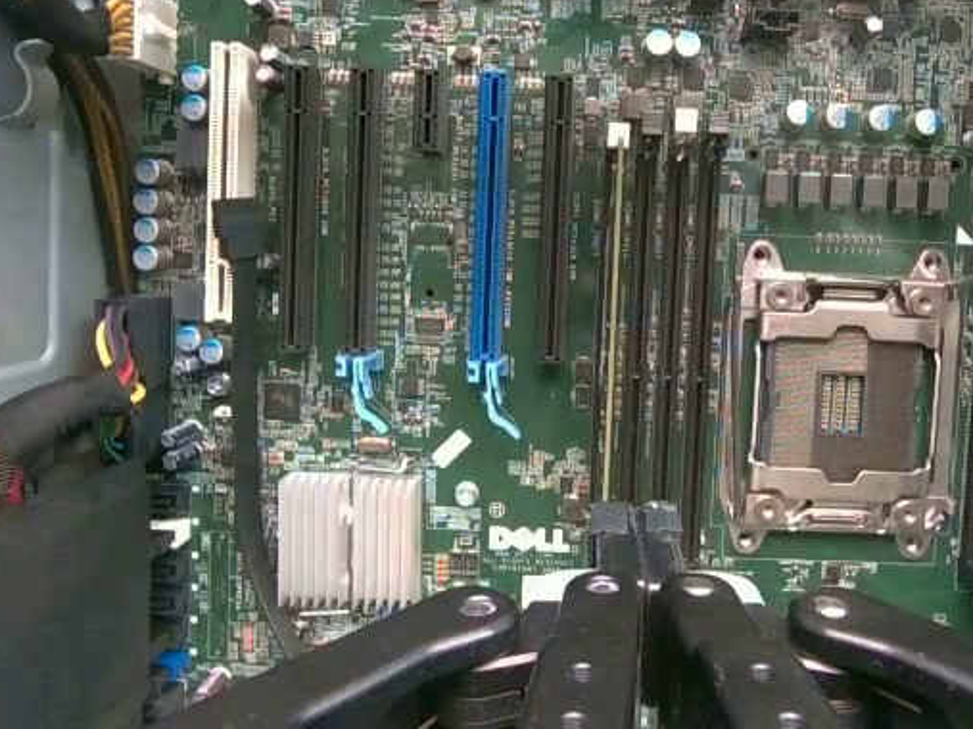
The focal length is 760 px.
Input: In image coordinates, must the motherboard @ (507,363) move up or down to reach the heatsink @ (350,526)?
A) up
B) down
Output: B)
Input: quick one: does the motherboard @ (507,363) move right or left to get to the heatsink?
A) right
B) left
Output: B)
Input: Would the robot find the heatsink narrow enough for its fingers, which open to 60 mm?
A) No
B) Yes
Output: B)
